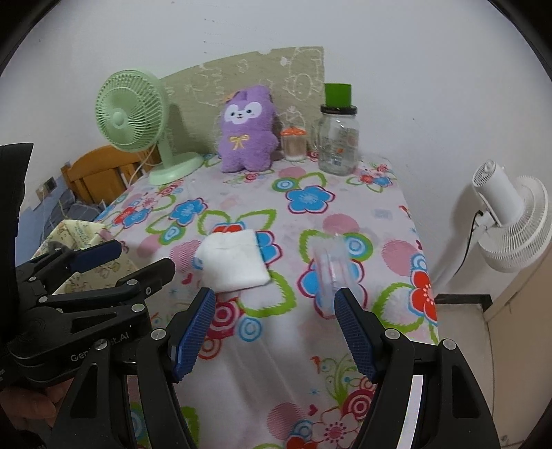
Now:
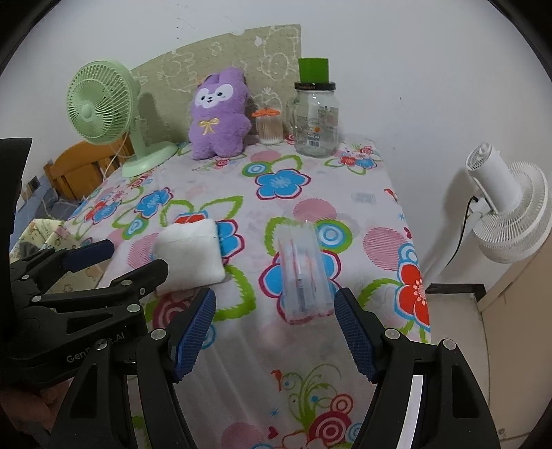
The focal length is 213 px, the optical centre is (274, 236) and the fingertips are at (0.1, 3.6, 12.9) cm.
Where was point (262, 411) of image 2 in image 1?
[304, 392]
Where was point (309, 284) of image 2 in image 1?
[342, 286]
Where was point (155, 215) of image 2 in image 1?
[192, 223]
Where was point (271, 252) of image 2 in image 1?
[306, 260]
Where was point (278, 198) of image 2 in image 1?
[308, 212]
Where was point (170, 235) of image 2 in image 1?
[213, 242]
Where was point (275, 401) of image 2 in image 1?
[315, 382]
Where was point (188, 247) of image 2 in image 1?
[233, 254]
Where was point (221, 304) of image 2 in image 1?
[265, 303]
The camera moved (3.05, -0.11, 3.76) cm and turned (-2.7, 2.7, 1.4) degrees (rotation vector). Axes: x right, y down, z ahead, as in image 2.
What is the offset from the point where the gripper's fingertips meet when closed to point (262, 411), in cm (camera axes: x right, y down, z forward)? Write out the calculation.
Same point in image 1: (304, 392)
Lens distortion: too large to triangulate
Depth ≈ 11.5 cm
Right of the camera ≈ -0.8 cm
Down from the camera ≈ 12.7 cm
Offset = (right, down, depth) - fingertips = (-0.8, 12.7, 11.5) - (0.1, 3.6, 12.9) = (-0.9, 9.1, -1.4) cm
If I closed now, would that point be between the fingertips? no
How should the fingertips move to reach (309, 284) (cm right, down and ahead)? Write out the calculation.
Same point in image 1: (342, 286)
Lens distortion: too large to triangulate
Depth ≈ 16.3 cm
Right of the camera ≈ 2.8 cm
Down from the camera ≈ 3.8 cm
Offset = (right, down, depth) - fingertips = (2.8, 3.8, 16.3) - (0.1, 3.6, 12.9) = (2.7, 0.2, 3.4) cm
If I closed now, would that point be between the fingertips? no
